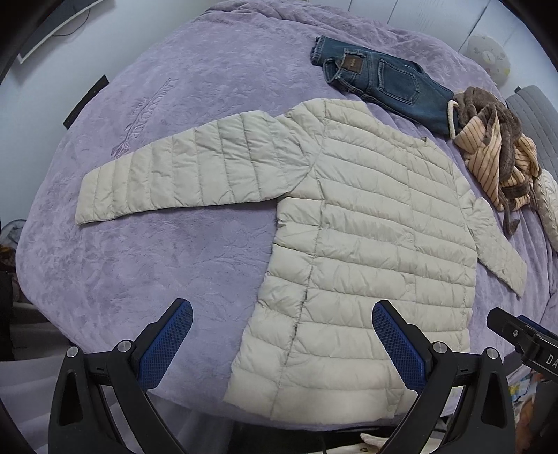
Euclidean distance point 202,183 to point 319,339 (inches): 11
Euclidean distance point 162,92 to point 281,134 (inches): 13
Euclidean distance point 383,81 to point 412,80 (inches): 4
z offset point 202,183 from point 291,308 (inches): 2
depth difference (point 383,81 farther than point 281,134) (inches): 3
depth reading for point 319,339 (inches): 10
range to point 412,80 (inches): 16
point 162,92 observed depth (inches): 14
